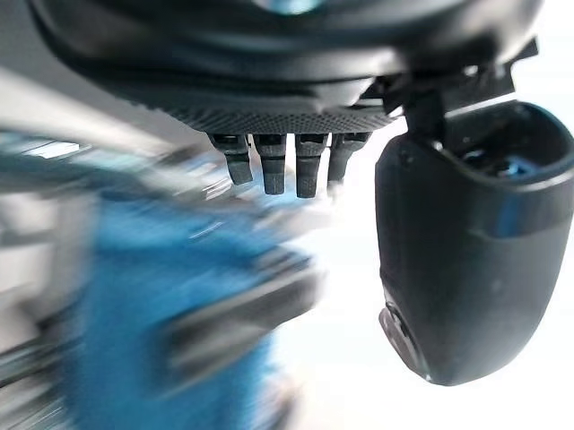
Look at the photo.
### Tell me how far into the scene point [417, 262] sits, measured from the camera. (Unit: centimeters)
7.5

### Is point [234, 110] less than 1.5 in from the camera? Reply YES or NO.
NO.

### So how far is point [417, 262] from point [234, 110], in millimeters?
63

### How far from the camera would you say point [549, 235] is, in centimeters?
6.0

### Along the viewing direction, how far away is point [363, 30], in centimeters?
4.9

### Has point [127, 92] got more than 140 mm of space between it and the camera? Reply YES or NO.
NO.

